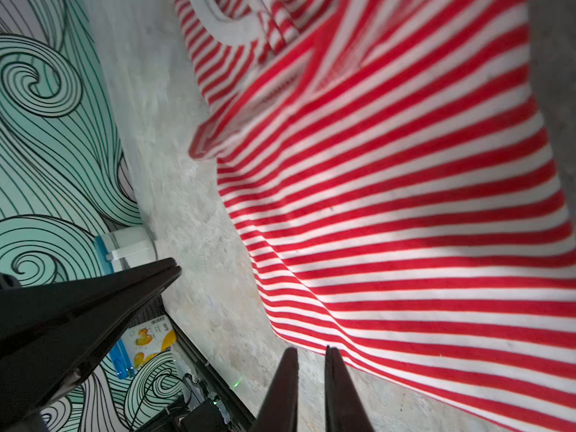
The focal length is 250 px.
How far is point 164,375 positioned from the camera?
0.701 metres

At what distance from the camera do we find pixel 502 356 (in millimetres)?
94

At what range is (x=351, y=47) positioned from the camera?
4.27 inches

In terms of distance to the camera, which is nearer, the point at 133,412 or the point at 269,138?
the point at 269,138

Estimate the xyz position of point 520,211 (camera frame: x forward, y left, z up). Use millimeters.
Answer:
(83, -83, 1)

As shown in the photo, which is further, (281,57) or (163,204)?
(163,204)

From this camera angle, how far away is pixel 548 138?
0.252 feet

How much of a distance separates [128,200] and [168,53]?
40.5cm

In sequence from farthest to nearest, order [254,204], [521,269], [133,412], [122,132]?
[133,412] > [122,132] > [254,204] > [521,269]

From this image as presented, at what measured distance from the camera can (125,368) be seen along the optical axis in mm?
531

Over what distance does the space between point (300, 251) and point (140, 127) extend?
0.367 meters

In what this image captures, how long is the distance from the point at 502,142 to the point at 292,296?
14.8cm

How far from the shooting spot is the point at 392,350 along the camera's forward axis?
12.6cm

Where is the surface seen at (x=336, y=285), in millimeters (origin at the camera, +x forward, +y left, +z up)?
(144, -29, -38)

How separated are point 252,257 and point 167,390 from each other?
714 mm

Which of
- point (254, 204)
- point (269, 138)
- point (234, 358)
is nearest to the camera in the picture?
point (269, 138)

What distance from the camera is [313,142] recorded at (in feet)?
0.450

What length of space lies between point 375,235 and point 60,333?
0.148m

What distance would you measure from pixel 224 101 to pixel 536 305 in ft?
0.683

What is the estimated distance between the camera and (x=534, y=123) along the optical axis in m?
0.076

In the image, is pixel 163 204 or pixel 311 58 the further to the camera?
pixel 163 204

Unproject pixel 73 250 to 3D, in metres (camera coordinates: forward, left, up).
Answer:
(0.545, 0.424, -0.064)

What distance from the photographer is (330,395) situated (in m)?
0.069
